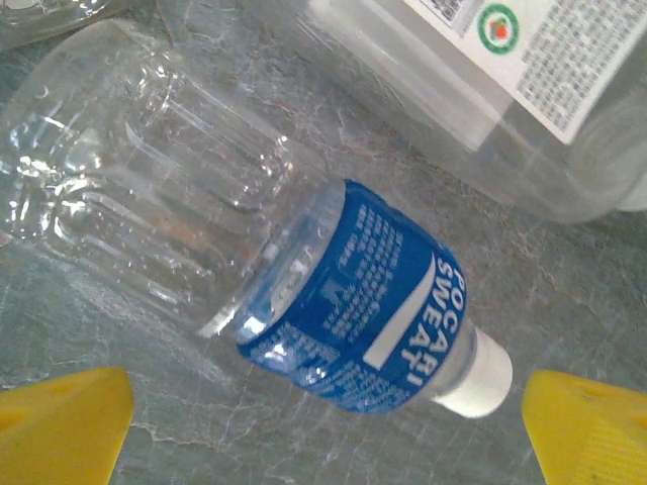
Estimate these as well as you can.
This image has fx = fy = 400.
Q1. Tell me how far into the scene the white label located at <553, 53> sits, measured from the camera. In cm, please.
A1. 10.7

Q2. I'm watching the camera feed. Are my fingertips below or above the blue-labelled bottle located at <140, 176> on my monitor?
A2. Below

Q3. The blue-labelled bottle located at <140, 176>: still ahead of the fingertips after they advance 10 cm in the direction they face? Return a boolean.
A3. False

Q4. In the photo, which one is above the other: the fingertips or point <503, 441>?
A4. The fingertips

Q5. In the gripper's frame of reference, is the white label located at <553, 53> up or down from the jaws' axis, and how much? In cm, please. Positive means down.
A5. -7.1

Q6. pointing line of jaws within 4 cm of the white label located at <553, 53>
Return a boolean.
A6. False

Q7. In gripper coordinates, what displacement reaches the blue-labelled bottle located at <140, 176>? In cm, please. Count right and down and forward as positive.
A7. (-6.7, -3.2, 6.6)

